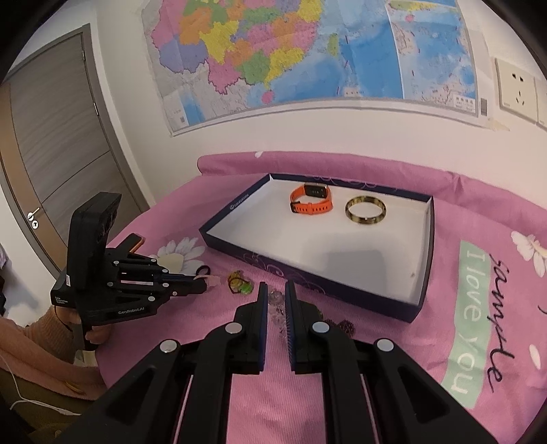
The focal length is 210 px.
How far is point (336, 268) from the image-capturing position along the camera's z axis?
22.5 cm

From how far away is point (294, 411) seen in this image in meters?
0.123

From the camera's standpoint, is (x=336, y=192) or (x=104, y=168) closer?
(x=336, y=192)

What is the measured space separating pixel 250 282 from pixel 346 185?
212 mm

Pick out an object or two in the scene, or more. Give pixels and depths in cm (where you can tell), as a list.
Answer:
- door (51, 154)
- green label (475, 324)
- orange watch (309, 200)
- tortoiseshell bangle (364, 210)
- yellow-green charm (239, 283): 23.7 cm
- clear crystal bead bracelet (276, 309)

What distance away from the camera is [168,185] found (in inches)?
39.66

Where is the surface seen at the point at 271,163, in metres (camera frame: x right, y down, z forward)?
(-0.008, -0.169, 0.470)

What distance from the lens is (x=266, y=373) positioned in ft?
0.507

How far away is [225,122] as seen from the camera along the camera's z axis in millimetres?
498

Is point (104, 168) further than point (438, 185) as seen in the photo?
Yes

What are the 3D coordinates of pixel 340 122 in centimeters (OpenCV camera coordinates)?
(12.2, -21.2, 33.5)

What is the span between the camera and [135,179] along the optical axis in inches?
47.46

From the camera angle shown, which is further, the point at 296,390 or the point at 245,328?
the point at 296,390

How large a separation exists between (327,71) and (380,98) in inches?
4.16

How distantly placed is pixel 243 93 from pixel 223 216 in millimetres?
312

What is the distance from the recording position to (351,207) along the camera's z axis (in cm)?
30.0

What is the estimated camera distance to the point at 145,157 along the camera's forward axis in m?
0.996

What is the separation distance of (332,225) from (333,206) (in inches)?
1.74
